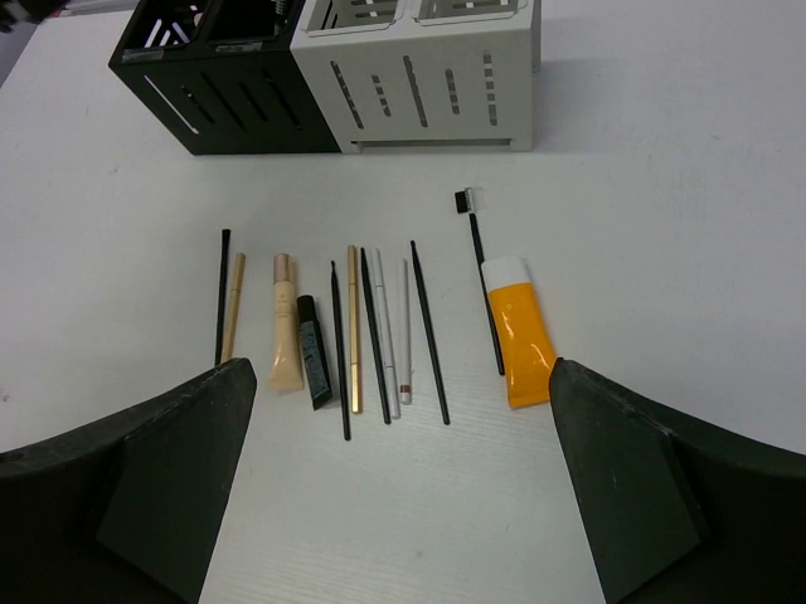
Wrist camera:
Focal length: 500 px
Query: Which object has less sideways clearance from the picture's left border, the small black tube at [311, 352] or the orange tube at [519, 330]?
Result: The small black tube
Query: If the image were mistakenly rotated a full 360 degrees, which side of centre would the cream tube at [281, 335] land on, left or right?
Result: Left
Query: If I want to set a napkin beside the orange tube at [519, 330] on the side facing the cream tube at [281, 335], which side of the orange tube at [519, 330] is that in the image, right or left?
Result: Left
